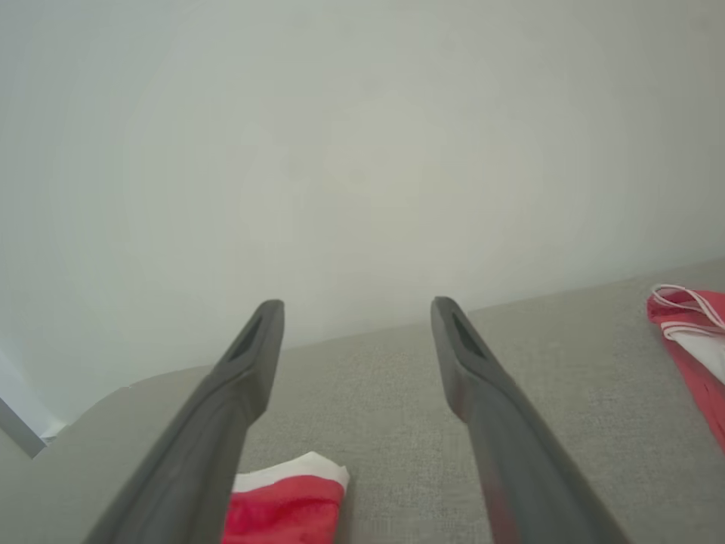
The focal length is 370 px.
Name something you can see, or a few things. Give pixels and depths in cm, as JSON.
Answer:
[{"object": "garment", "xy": [283, 509], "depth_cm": 21.1}]

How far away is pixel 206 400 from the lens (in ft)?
0.251

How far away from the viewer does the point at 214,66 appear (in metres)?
0.545

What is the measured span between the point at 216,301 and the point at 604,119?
0.671 m

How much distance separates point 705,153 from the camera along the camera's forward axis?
0.428 m

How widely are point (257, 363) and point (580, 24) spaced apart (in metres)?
0.523

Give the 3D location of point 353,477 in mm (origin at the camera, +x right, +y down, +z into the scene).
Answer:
(-7, 151, 257)

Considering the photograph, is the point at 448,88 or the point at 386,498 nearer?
the point at 386,498

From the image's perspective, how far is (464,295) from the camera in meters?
0.571

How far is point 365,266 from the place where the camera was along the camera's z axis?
1.964 feet

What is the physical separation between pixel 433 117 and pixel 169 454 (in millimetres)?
507

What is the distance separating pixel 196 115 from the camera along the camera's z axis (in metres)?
0.578

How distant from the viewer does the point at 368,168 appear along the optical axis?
541 millimetres

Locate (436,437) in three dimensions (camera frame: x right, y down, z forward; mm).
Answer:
(55, 124, 263)

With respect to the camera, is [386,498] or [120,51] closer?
[386,498]

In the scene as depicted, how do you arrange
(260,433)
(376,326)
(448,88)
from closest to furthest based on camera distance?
(260,433) < (448,88) < (376,326)

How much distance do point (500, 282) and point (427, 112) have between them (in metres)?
0.262

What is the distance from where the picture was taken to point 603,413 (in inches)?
9.01
